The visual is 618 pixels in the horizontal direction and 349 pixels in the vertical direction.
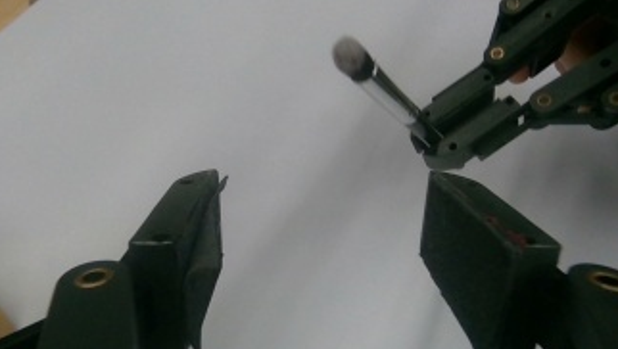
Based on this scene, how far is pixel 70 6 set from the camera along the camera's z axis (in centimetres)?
34.7

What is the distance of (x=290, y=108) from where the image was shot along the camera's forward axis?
317 millimetres

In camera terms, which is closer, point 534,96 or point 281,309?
point 534,96

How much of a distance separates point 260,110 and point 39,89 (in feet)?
0.552

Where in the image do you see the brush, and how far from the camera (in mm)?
[375,83], 111 mm

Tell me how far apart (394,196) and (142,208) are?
168 millimetres

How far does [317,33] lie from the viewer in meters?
0.357

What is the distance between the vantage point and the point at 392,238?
273 millimetres

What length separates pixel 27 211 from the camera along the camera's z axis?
0.254 m

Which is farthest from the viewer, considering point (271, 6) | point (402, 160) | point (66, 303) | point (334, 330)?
point (271, 6)

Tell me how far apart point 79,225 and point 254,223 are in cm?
11.1

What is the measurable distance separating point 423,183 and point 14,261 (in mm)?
268

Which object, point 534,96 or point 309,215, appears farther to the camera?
point 309,215

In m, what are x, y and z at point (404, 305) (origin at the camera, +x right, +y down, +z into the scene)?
(0.056, 0.079, 0.252)

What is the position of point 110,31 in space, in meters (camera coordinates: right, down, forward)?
(-0.166, -0.119, 0.338)

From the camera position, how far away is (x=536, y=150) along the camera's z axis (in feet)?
1.044

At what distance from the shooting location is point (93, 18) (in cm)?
34.3

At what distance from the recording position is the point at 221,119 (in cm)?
30.5
